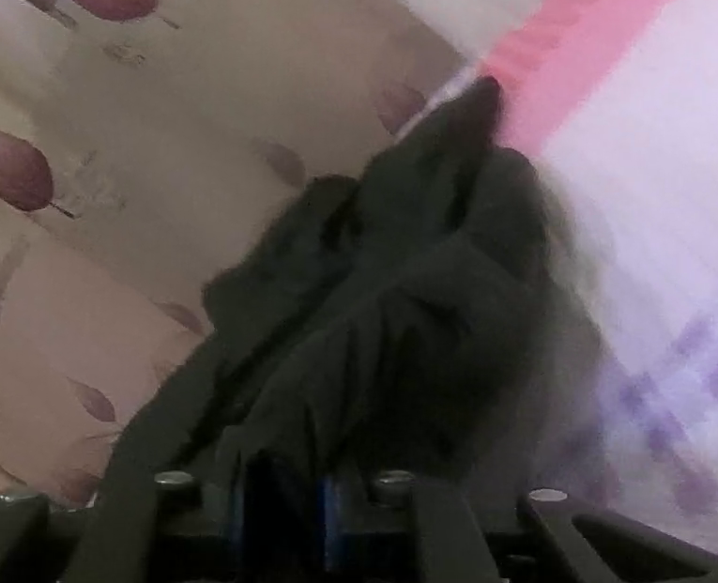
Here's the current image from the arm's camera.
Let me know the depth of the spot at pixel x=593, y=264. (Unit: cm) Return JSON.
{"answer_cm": 29.3}

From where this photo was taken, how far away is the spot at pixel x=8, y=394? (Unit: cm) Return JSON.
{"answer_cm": 98.6}

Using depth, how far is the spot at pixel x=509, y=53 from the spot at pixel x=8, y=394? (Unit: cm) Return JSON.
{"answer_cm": 86.2}

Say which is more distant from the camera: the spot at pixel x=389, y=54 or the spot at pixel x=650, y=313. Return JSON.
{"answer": "spot at pixel x=389, y=54"}

